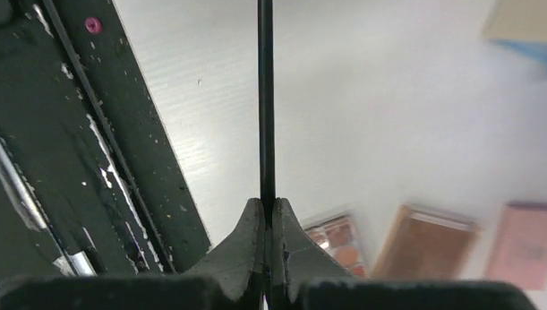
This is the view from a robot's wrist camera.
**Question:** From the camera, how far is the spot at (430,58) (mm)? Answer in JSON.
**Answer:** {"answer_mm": 263}

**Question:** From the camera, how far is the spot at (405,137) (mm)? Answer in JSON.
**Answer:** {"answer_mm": 279}

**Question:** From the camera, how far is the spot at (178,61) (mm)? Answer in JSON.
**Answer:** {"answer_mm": 248}

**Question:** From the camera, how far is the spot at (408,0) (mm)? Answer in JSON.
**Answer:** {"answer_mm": 250}

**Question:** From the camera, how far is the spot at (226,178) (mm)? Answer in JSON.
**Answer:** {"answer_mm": 275}

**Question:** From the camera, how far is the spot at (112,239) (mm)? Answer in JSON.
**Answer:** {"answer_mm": 278}

